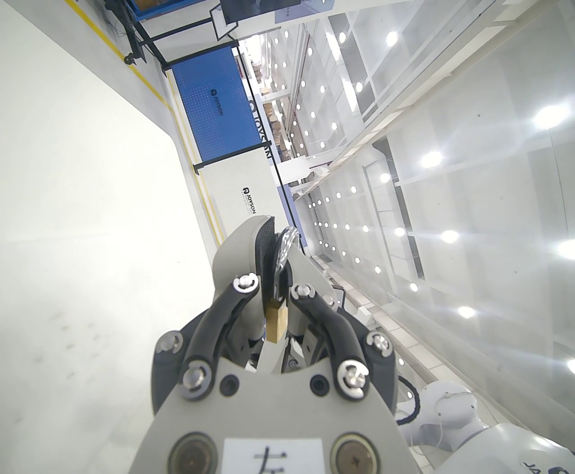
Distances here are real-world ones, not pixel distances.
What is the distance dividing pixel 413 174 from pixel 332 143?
266.5cm

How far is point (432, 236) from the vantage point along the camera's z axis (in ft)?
14.25

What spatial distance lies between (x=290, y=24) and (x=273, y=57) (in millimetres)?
4133

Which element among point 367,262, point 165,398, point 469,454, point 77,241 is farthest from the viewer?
point 367,262

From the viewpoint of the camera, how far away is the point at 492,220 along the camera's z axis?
325.4cm

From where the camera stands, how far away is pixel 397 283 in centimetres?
570.9

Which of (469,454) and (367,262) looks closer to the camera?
(469,454)

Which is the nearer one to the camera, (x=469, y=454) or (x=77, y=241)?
(x=77, y=241)

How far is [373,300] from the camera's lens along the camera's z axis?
22.233ft

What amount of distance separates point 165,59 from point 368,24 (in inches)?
150.97

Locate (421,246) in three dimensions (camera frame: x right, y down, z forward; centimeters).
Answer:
(315.1, 20.9, 468.9)

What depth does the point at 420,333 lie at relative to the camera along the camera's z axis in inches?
208.85

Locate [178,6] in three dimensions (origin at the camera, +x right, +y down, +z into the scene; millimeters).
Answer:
(-1024, -2331, 1966)

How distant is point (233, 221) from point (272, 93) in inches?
218.25

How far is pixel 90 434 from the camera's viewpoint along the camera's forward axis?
0.17 m

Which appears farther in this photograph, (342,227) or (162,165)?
(342,227)

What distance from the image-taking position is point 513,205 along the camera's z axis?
2.94 metres

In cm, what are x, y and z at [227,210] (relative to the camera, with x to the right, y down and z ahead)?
(-71.8, -37.5, 298.0)

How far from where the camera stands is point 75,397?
0.570 ft

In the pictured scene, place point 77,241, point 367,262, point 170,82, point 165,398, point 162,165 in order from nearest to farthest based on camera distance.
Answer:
point 165,398, point 77,241, point 162,165, point 170,82, point 367,262

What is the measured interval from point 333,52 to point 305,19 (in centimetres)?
258.5

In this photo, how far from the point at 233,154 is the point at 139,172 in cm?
271.1

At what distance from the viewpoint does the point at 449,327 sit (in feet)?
14.82
